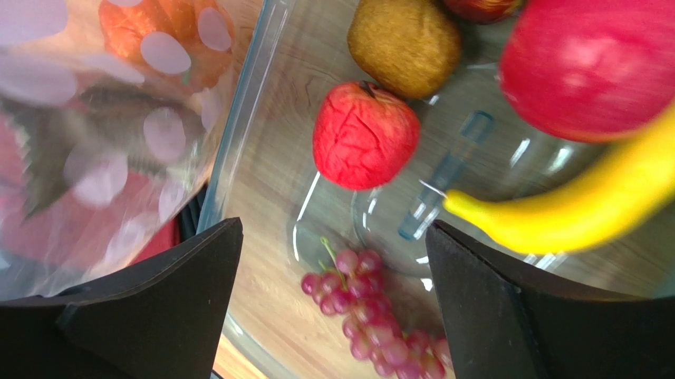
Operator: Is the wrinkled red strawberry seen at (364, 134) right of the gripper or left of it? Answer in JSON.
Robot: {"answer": "right"}
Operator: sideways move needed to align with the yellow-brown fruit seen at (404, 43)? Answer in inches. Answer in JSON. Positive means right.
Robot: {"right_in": 1.5}
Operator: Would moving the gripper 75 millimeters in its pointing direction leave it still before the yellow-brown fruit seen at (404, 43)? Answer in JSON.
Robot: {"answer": true}
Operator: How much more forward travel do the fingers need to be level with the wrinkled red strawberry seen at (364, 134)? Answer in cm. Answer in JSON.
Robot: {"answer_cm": 6.2}
